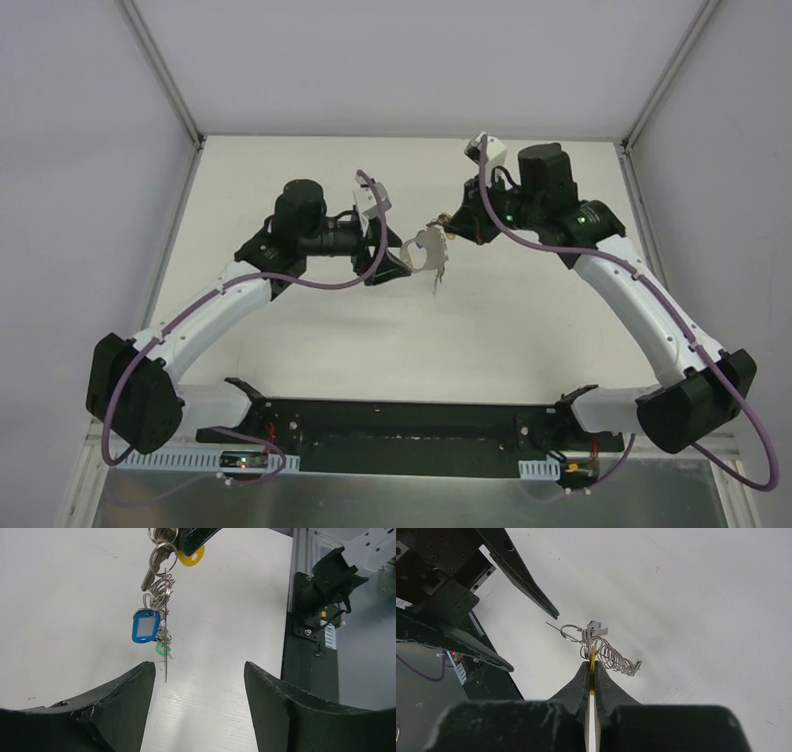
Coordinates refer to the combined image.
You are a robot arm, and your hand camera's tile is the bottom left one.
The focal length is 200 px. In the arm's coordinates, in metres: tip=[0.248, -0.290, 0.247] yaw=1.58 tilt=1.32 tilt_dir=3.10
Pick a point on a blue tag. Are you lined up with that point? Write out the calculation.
Blue tag: pixel (146, 626)
Where the gripper would land if lowered straight down: (174, 707)
Gap right in the image ≈ -0.044 m
Gap up in the image ≈ 0.040 m
Image right, in the arm's axes = (cos(yaw), sin(yaw)) = (cos(1.58), sin(1.58)) = (-0.009, 1.000)
Image up, in the arm's axes = (-sin(yaw), cos(yaw)) = (-1.000, -0.009)
Move = gap right · image right + gap up · image up = -0.044 · (-0.009, 1.000) + 0.040 · (-1.000, -0.009) = (-0.040, -0.044) m
Goal = tip + move = (0.248, -0.290) + (-0.040, -0.044) = (0.208, -0.334) m
Distance to move = √((-0.040)² + (-0.044)²) = 0.059 m
Lined up (within 0.02 m)? 0.059 ≥ 0.02, so no
